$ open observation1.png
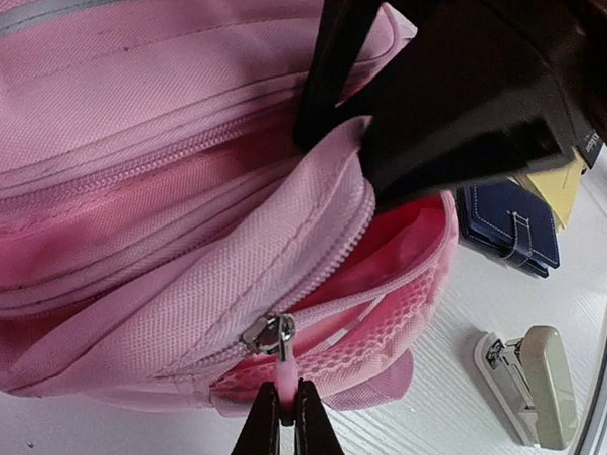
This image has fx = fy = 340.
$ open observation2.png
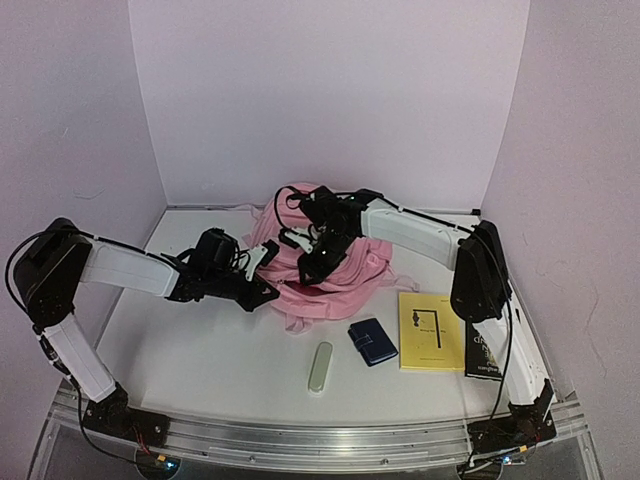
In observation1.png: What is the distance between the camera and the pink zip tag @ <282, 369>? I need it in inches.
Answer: 3.2 inches
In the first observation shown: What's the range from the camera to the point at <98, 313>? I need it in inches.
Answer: 2.5 inches
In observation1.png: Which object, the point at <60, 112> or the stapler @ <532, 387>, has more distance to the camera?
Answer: the stapler @ <532, 387>
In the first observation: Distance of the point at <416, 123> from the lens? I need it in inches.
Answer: 2.5 inches
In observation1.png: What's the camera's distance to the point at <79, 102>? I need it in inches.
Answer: 3.0 inches
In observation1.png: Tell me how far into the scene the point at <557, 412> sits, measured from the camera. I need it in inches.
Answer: 6.0 inches
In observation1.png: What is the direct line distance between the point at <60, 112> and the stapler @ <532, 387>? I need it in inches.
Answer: 10.0 inches
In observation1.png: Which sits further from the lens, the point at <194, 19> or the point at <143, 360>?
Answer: the point at <194, 19>
